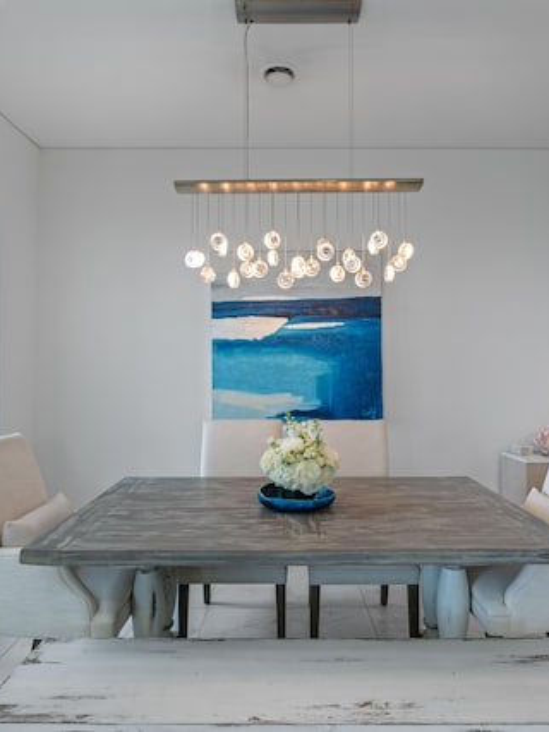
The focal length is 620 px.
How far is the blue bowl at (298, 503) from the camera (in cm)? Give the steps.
Opposite edges: (257, 496), (333, 502)
Actual span: about 27.9 cm
Span in pixels = sqrt((333 - 257)^2 + (502 - 496)^2) = 76 px
Distance from the camera = focal length * actual span / span in pixels = 620 * 27.9 / 76 = 227.6 cm
